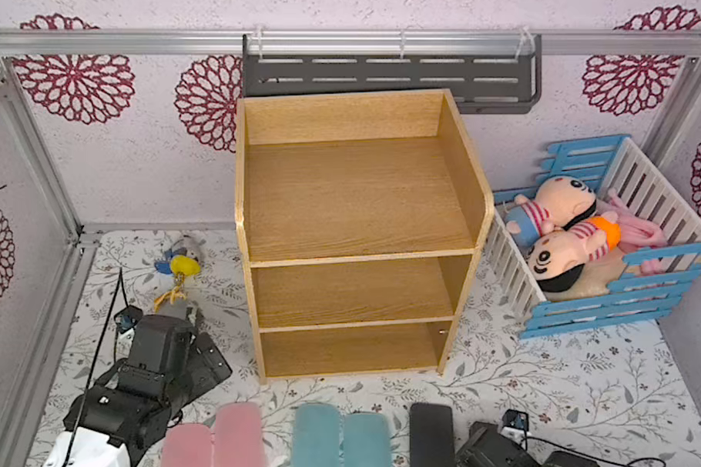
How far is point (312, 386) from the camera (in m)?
0.996
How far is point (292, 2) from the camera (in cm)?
91.7
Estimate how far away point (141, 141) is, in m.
1.115
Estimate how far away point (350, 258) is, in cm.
76.0
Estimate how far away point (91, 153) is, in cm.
113.3
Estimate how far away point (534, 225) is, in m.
1.092
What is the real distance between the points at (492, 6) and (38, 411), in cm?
101.1
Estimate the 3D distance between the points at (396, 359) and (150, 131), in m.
0.633
